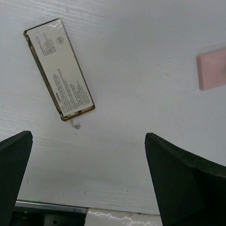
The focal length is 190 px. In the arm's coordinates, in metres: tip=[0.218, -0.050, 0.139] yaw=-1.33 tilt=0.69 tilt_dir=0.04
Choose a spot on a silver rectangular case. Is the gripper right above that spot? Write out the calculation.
Silver rectangular case: pixel (59, 69)
Spot straight below the gripper: (77, 108)
Offset right in the image ~ -0.024 m
Offset up in the image ~ 0.054 m
Image right, in the arm's axes = (cos(yaw), sin(yaw)) = (cos(-1.33), sin(-1.33)) = (0.238, -0.971)
Image up, in the arm's axes = (-sin(yaw), cos(yaw)) = (0.971, 0.238)
Move = offset right * image right + offset up * image up = -0.024 * (0.238, -0.971) + 0.054 * (0.971, 0.238) = (0.047, 0.036) m
New position = tip + move = (0.218, -0.050) + (0.047, 0.036) = (0.265, -0.014) m
Length of the move = sqrt(0.047**2 + 0.036**2) = 0.059 m
Lined up (within 0.02 m)? 0.059 >= 0.02, so no
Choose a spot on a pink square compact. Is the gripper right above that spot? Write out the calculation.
Pink square compact: pixel (222, 66)
Spot straight below the gripper: (77, 108)
Offset right in the image ~ 0.217 m
Offset up in the image ~ 0.059 m
Image right, in the arm's axes = (cos(yaw), sin(yaw)) = (cos(-1.33), sin(-1.33)) = (0.238, -0.971)
Image up, in the arm's axes = (-sin(yaw), cos(yaw)) = (0.971, 0.238)
Move = offset right * image right + offset up * image up = 0.217 * (0.238, -0.971) + 0.059 * (0.971, 0.238) = (0.109, -0.197) m
New position = tip + move = (0.218, -0.050) + (0.109, -0.197) = (0.327, -0.247) m
Length of the move = sqrt(0.109**2 + (-0.197)**2) = 0.225 m
Lined up (within 0.02 m)? 0.225 >= 0.02, so no
